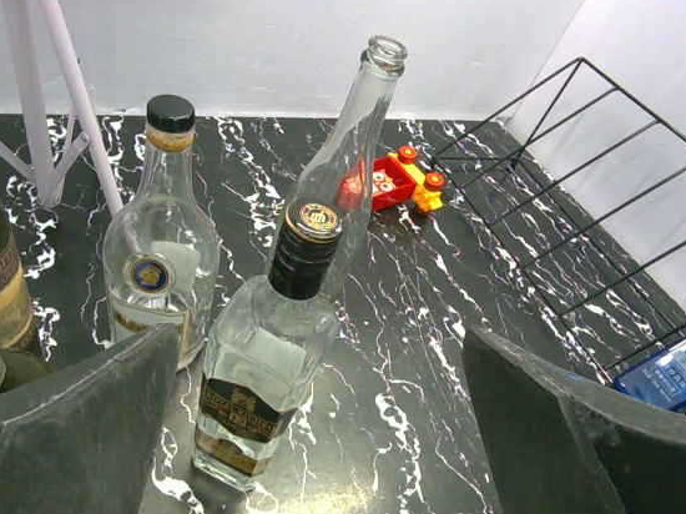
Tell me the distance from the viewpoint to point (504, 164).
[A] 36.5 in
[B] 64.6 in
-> A
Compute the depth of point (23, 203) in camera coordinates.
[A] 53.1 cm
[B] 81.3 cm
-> A
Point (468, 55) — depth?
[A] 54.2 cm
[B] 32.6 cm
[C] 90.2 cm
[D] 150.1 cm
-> C
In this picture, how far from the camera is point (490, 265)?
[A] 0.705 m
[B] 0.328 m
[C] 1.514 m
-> A
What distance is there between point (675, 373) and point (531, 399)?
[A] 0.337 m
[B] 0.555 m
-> B
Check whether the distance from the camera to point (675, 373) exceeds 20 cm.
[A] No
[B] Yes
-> B
